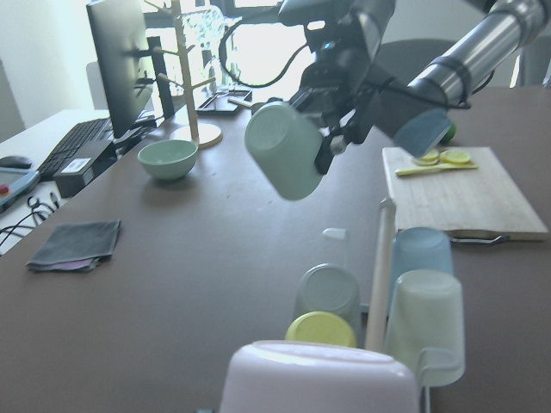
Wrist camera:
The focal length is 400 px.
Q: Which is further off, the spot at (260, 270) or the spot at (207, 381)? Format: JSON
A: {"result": "spot at (260, 270)"}
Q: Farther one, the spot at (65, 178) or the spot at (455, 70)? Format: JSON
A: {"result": "spot at (65, 178)"}
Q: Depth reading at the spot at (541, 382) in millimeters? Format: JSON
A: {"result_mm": 456}
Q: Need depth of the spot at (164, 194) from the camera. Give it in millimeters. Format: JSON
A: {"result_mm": 913}
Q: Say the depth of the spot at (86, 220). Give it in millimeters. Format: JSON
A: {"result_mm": 833}
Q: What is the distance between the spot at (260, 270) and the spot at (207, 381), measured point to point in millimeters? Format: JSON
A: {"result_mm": 214}
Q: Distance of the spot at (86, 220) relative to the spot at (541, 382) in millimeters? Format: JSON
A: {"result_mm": 813}
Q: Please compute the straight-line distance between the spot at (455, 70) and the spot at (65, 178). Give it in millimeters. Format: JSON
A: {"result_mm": 937}
